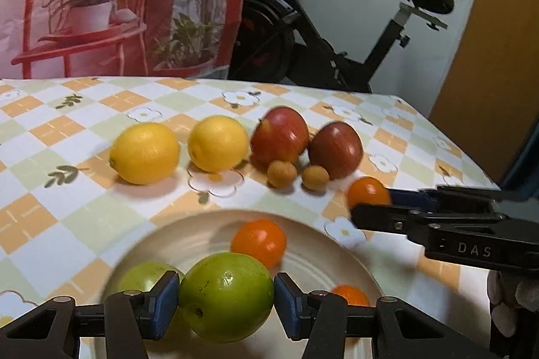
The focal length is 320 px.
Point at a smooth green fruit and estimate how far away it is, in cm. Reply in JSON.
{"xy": [226, 297], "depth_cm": 13.2}
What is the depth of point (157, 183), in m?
0.298
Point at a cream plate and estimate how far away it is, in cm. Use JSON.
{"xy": [367, 277], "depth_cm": 21.6}
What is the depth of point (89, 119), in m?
0.367
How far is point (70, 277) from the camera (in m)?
0.210
